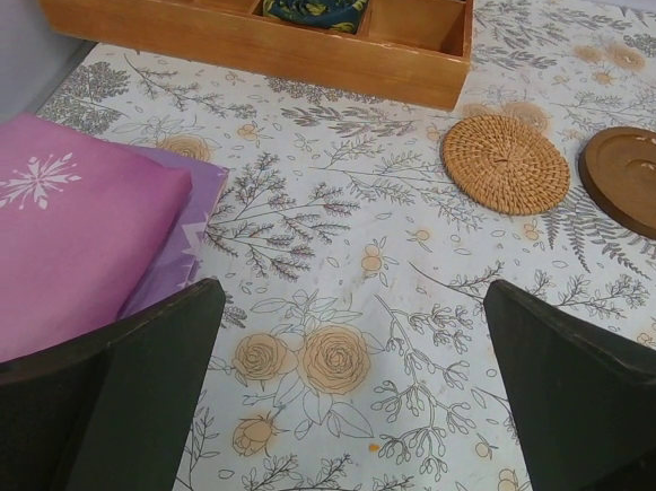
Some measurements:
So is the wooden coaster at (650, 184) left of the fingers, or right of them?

right

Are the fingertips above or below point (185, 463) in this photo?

The fingertips appear above point (185, 463) in the photo.

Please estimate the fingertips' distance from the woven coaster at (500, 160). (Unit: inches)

Distance is 8.9 inches.

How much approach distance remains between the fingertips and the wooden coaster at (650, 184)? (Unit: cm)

About 16.6 centimetres.

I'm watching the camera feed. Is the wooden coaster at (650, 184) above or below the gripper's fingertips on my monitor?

The wooden coaster at (650, 184) appears above the gripper's fingertips in the photo.

